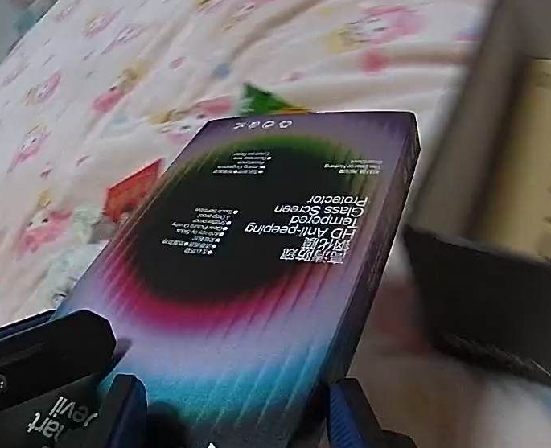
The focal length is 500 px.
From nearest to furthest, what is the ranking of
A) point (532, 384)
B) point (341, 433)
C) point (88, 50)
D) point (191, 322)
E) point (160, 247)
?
point (341, 433) < point (191, 322) < point (160, 247) < point (532, 384) < point (88, 50)

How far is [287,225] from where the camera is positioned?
0.149 m

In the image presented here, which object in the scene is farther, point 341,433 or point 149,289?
point 149,289

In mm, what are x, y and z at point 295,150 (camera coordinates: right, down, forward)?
(7, -26, 176)

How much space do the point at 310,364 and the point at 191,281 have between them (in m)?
0.048

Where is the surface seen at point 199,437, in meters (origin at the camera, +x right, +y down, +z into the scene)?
(-0.017, 0.050, 0.108)

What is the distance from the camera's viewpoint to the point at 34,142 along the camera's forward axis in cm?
59.8

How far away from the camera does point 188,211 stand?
0.550ft

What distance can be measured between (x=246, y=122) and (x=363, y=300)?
101 millimetres

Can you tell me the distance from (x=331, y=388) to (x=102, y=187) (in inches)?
15.89

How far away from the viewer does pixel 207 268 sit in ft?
0.478

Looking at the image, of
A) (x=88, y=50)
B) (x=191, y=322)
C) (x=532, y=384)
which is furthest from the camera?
(x=88, y=50)

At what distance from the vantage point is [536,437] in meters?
0.194

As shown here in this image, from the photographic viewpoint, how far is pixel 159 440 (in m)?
0.110

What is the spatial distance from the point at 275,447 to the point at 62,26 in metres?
0.999

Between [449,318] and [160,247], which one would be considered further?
[449,318]

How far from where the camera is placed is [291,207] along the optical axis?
0.506 ft

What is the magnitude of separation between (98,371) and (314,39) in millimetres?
418

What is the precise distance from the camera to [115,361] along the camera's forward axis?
12.9 cm

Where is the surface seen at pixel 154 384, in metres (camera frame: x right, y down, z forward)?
(-0.031, 0.041, 0.121)

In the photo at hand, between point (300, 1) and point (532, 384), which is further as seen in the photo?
point (300, 1)

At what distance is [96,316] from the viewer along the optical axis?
125mm

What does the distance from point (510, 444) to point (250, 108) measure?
29.8 centimetres
